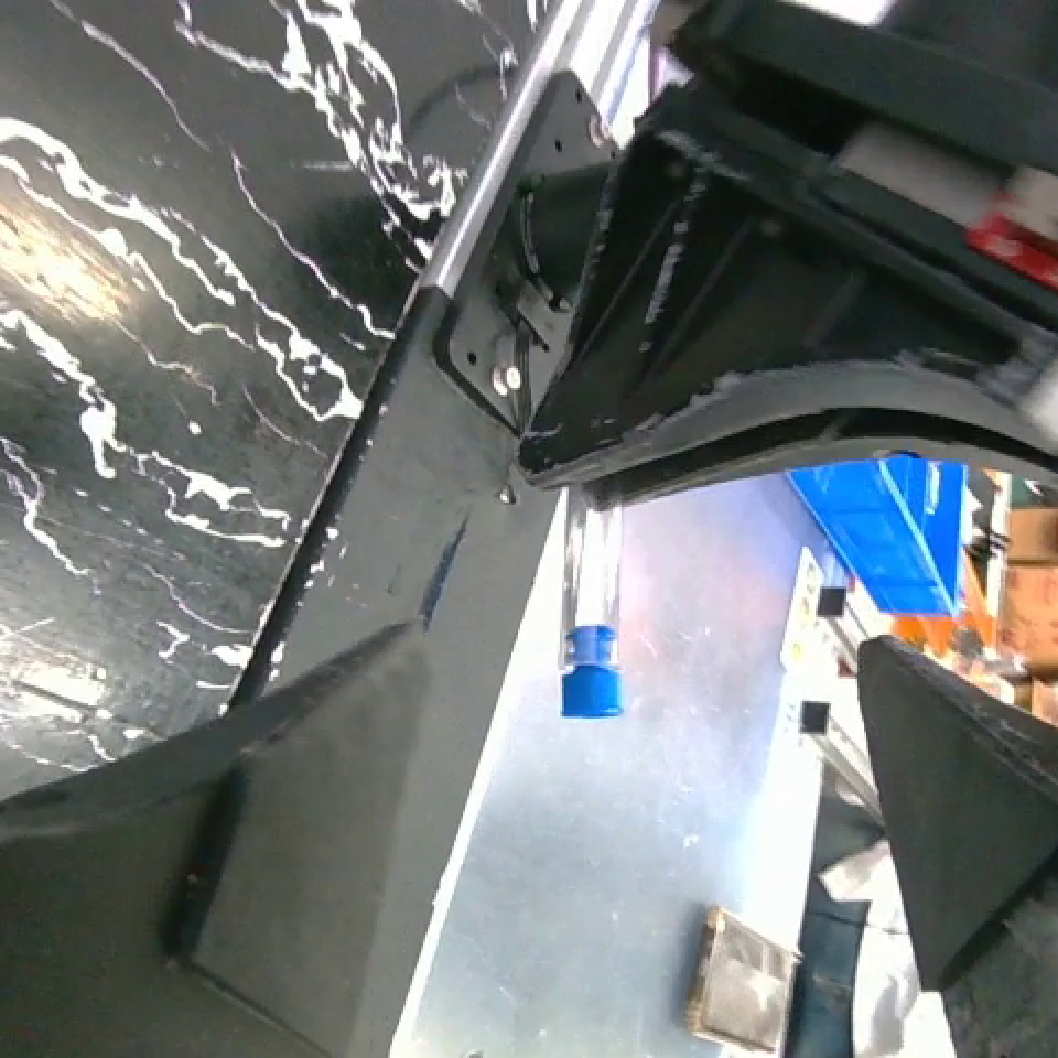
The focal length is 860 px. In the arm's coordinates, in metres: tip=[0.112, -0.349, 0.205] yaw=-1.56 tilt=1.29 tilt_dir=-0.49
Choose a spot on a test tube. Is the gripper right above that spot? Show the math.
Test tube: pixel (596, 527)
Going straight down, the gripper lands at: (72, 643)
Error right in the picture ≈ 0.026 m
Error up in the picture ≈ 0.027 m
Picture right, in the arm's axes = (cos(yaw), sin(yaw)) = (cos(-1.56), sin(-1.56)) = (0.011, -1.000)
Picture up, in the arm's axes = (-sin(yaw), cos(yaw)) = (1.000, 0.011)
Move = error right * picture right + error up * picture up = 0.026 * (0.011, -1.000) + 0.027 * (1.000, 0.011) = (0.027, -0.026) m
Target = tip + move = (0.112, -0.349) + (0.027, -0.026) = (0.139, -0.375) m
Distance to move = sqrt(0.027^2 + (-0.026)^2) = 0.037 m
Lined up (within 0.02 m)? 0.037 >= 0.02, so no
